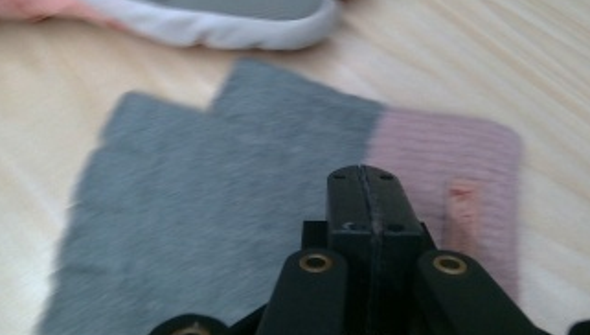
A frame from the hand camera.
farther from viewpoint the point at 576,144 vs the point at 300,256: The point at 576,144.
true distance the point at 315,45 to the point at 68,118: 10.6 cm.
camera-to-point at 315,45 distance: 17.3 cm.
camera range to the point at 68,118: 16.8 cm.
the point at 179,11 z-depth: 15.5 cm.
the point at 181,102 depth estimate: 16.8 cm.
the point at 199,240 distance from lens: 14.9 cm.
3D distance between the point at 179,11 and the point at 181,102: 3.5 cm.
